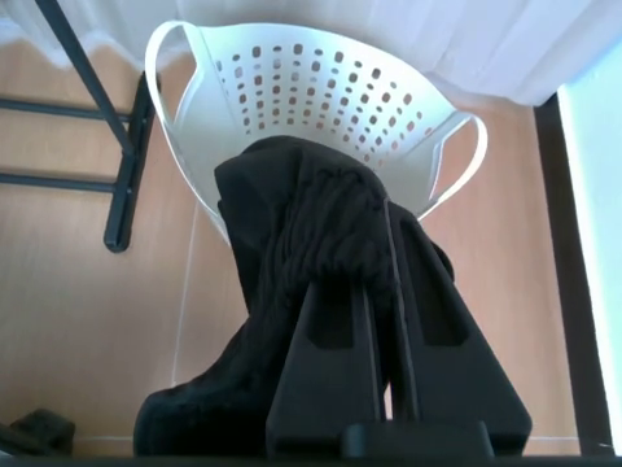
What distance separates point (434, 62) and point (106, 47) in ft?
2.495

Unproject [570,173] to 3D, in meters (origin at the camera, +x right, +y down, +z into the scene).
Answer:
(0.607, -0.141, 0.938)

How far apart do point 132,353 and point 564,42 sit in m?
1.076

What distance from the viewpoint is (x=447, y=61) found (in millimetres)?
971

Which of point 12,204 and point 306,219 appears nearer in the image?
point 306,219

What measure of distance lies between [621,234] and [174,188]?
915 mm

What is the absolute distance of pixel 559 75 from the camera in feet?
3.165

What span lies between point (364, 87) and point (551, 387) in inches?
29.13

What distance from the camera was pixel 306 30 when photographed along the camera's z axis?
2.192 ft

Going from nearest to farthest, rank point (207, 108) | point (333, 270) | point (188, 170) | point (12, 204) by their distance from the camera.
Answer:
point (333, 270) → point (188, 170) → point (207, 108) → point (12, 204)

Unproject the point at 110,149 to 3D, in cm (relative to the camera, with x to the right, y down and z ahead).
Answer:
(-41.5, -17.5, 91.1)

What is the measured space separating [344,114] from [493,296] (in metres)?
0.514

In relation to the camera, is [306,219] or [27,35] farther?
[27,35]

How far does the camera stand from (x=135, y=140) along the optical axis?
2.900 ft

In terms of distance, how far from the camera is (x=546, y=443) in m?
0.837

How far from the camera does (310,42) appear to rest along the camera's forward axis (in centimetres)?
69.2

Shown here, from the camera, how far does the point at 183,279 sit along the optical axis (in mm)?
841

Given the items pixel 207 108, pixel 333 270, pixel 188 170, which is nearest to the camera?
pixel 333 270

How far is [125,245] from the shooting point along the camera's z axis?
83.5 centimetres

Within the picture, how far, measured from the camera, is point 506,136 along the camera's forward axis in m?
1.064

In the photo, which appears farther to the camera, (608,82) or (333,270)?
(608,82)

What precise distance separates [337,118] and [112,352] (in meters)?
0.611

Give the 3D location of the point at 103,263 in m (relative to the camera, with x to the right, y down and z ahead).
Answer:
(-0.394, 0.058, 0.833)
